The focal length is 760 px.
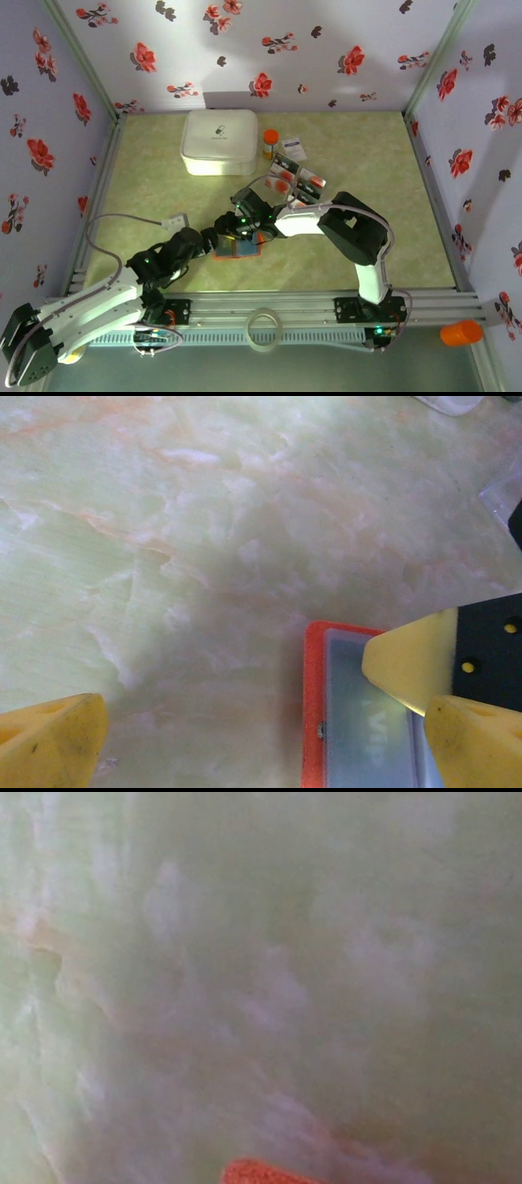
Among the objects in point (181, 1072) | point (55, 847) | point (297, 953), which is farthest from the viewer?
point (55, 847)

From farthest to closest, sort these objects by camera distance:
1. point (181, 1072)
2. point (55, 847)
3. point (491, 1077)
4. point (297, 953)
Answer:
point (55, 847) → point (181, 1072) → point (297, 953) → point (491, 1077)

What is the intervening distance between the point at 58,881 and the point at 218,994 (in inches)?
2.18

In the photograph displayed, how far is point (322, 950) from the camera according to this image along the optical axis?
11.1cm

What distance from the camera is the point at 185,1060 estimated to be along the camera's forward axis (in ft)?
0.455

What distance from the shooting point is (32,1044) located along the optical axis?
0.185 meters

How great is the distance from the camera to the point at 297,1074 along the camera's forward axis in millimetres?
117

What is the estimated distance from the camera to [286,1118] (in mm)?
121

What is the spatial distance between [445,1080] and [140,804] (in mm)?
75

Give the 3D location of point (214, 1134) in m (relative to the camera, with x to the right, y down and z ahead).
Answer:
(-0.009, 0.027, 0.135)

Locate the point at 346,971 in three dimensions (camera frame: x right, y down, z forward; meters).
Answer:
(0.012, -0.002, 0.108)

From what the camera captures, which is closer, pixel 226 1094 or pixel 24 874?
pixel 226 1094

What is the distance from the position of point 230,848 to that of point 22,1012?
0.290ft

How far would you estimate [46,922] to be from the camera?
17.1cm

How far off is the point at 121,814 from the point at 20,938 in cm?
5.3

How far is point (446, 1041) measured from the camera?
97 mm

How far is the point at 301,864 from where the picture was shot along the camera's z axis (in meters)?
0.112

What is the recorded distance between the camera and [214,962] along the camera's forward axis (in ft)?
0.422

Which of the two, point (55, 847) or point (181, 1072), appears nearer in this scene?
point (181, 1072)

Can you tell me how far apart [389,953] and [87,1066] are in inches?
3.43

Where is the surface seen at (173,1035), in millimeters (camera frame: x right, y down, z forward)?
(-16, 9, 140)

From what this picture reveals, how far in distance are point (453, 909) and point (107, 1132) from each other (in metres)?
0.098

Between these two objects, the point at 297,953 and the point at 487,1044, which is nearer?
the point at 487,1044
